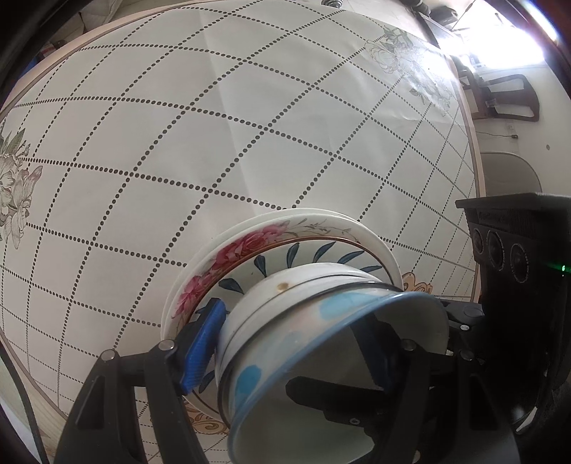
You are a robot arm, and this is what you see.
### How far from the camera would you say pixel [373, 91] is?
17.6 centimetres

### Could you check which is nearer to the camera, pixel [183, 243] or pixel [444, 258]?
pixel [183, 243]

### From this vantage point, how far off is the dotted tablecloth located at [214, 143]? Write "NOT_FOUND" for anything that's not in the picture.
14.0 centimetres

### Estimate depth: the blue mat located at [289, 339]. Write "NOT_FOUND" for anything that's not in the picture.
NOT_FOUND

